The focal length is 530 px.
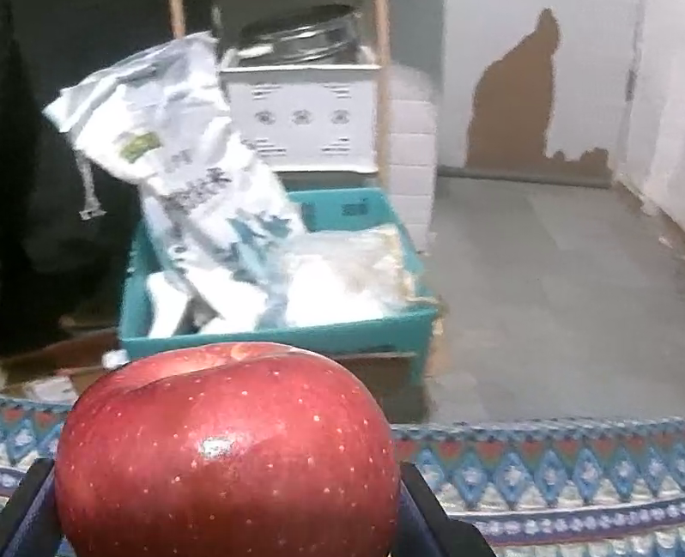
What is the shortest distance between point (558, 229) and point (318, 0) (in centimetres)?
94.5

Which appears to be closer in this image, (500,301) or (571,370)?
(571,370)

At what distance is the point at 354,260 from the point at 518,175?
1.304 metres

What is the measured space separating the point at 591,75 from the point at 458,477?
1.580m

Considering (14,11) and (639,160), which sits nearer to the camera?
(14,11)

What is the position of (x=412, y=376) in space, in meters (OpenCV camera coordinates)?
(0.086, 0.115, 0.626)

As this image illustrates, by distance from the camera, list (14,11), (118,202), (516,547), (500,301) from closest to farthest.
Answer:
(516,547), (14,11), (118,202), (500,301)

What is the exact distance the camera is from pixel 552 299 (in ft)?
3.977

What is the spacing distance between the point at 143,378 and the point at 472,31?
62.91 inches

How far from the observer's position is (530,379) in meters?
1.000

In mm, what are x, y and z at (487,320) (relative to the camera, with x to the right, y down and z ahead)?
(320, 85, 1133)

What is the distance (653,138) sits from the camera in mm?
1508

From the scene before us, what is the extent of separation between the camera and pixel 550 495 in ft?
1.238

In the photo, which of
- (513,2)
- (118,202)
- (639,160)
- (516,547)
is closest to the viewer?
(516,547)

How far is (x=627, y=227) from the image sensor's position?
1.530 meters

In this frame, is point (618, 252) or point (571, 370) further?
point (618, 252)

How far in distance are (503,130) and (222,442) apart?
1719 mm

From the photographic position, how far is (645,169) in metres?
1.573

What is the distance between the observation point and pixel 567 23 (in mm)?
1414

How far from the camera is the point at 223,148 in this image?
0.649m

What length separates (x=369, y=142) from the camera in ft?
2.514

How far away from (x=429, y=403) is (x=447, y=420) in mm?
48

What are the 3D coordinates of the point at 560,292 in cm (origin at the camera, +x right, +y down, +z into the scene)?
(54.6, 2.2, 123.8)
